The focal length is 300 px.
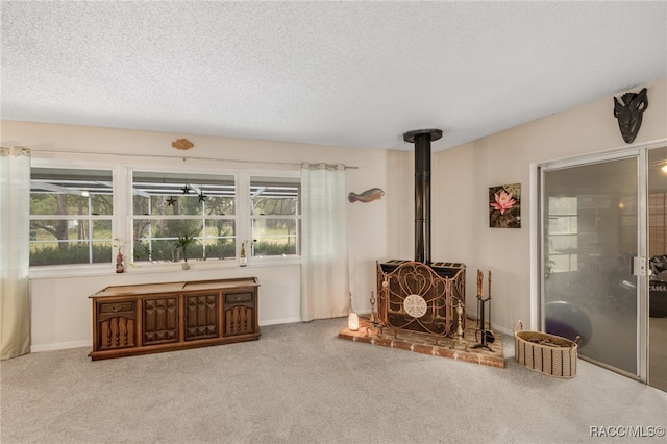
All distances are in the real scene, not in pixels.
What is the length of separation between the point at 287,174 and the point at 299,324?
2.03 m

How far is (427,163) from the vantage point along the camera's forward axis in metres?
3.51

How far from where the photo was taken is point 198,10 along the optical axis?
4.89 ft

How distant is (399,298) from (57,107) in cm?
393

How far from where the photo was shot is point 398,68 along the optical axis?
6.78 ft

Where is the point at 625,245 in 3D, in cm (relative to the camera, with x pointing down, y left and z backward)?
(20, -251, -255)

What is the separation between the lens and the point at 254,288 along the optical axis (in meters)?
3.44

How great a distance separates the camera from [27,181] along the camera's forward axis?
10.2 ft

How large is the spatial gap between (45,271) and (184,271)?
1359 mm

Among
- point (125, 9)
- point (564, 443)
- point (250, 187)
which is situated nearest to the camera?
point (125, 9)

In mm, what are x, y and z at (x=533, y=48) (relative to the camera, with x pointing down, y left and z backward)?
(-1066, -1226, -1824)

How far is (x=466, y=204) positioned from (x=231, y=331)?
344cm

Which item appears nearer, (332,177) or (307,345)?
(307,345)

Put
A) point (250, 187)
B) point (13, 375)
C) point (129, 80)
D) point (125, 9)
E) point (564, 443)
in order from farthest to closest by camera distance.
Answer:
point (250, 187) → point (13, 375) → point (129, 80) → point (564, 443) → point (125, 9)

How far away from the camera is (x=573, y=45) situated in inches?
70.7

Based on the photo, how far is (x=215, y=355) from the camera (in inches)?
119

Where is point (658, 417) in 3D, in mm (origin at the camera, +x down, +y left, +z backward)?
(1316, -2186, -2000)

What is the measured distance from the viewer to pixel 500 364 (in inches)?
107

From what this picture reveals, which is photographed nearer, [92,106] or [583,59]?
[583,59]

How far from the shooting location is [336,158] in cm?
425

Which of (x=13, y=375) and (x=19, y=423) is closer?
(x=19, y=423)

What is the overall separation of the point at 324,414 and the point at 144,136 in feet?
11.5

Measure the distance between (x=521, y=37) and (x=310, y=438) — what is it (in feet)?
8.95
